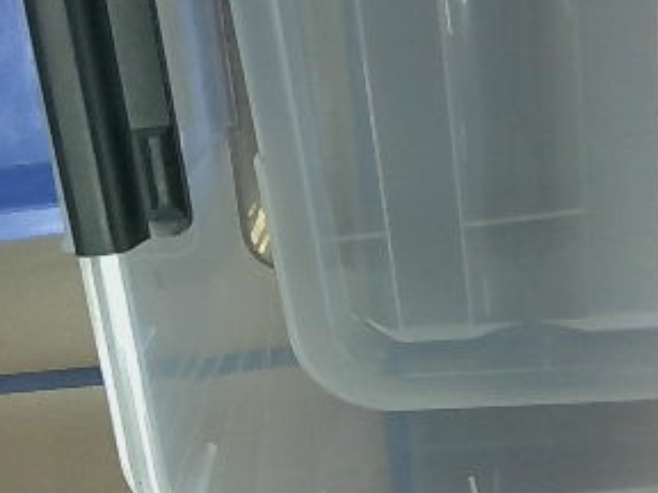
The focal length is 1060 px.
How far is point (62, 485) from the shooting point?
0.507m

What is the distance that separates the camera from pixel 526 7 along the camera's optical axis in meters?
0.434

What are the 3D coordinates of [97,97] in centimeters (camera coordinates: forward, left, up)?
(26.7, 5.9, 3.8)

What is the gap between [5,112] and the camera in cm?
44.4

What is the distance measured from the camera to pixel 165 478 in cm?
31.2

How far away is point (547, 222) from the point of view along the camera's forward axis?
0.466 m

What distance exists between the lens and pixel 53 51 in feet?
0.856

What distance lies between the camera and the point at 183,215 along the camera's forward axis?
0.287m

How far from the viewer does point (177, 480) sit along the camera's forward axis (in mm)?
317

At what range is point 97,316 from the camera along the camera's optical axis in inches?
11.62
